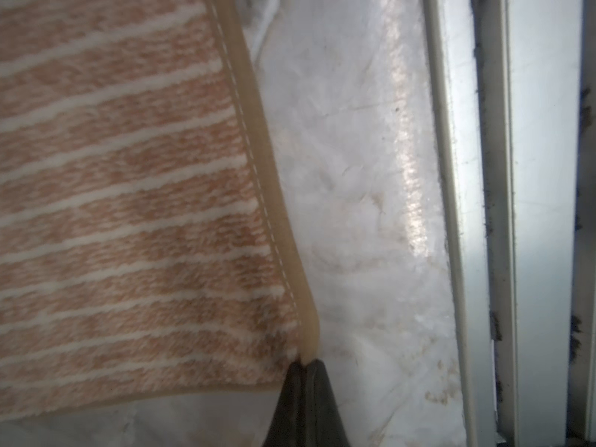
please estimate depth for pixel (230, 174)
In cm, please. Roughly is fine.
around 8 cm

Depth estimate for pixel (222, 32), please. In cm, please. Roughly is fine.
around 7 cm

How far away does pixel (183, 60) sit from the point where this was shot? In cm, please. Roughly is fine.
around 8 cm

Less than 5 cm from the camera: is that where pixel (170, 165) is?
nope

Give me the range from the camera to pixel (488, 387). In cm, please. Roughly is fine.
around 10 cm

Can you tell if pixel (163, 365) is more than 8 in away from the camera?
nope

